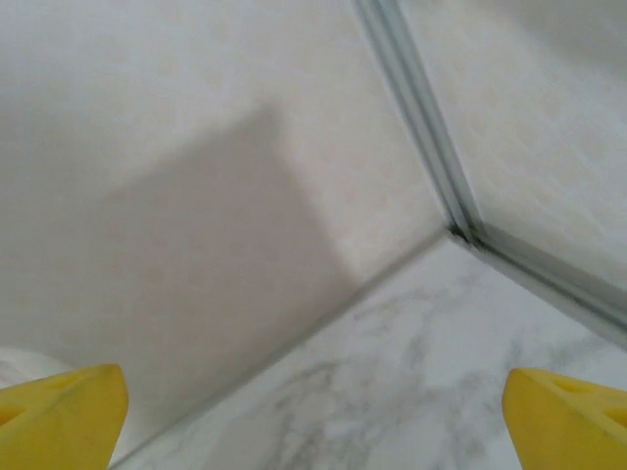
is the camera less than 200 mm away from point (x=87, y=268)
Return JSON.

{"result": false}

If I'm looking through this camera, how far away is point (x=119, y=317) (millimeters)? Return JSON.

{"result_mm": 469}

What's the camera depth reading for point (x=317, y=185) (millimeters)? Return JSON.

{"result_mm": 489}

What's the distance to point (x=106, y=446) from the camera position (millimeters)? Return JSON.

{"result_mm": 86}

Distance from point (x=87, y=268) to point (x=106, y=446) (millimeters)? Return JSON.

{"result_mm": 406}

